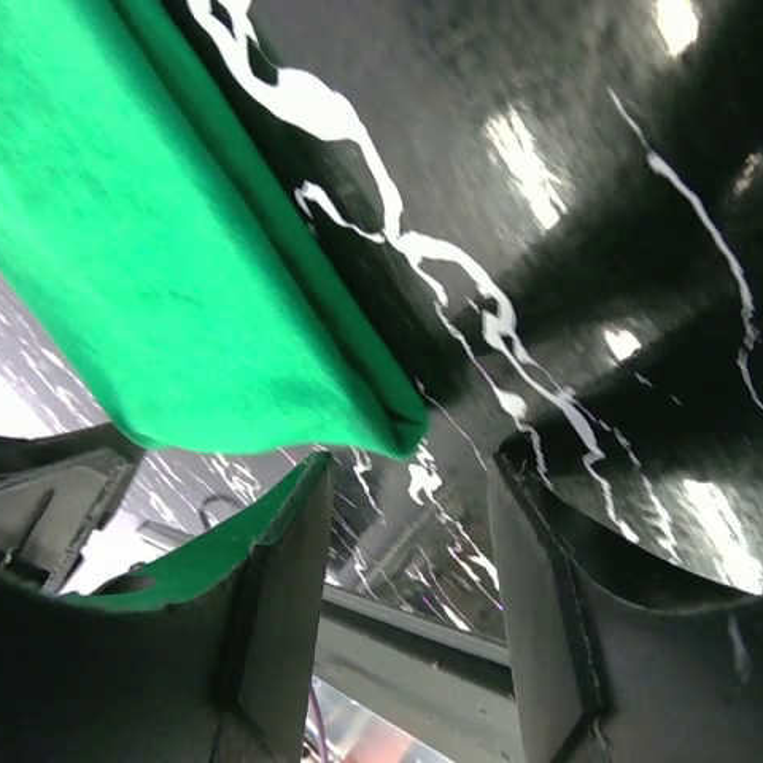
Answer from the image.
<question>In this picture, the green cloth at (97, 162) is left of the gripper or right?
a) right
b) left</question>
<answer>b) left</answer>
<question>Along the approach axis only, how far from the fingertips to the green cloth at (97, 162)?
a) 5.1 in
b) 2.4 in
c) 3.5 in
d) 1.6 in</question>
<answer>b) 2.4 in</answer>
